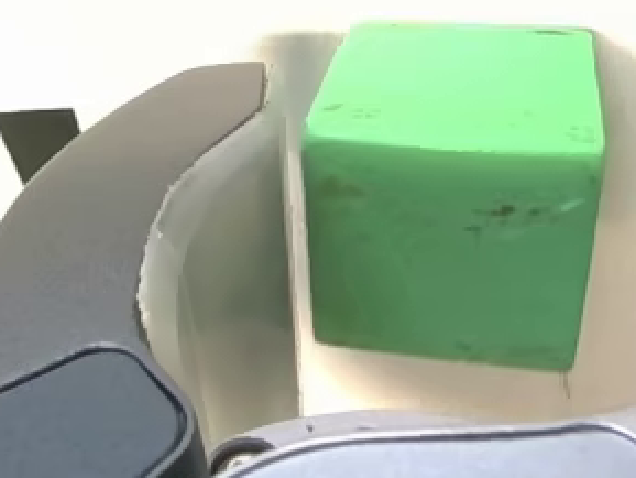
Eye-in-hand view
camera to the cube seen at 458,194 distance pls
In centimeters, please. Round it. 10
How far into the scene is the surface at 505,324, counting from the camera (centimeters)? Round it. 11
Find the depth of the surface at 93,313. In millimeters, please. 76
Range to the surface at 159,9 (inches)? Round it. 6
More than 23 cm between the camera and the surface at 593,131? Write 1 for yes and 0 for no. 0
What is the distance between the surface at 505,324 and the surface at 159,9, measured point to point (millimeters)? 77
